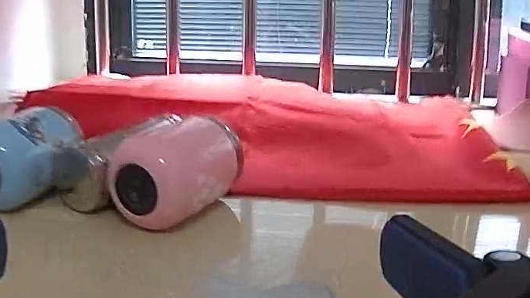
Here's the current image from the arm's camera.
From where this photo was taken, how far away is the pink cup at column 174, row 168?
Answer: 46 cm
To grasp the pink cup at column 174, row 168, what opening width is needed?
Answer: 8 cm
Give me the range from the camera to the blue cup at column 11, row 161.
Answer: 49 cm
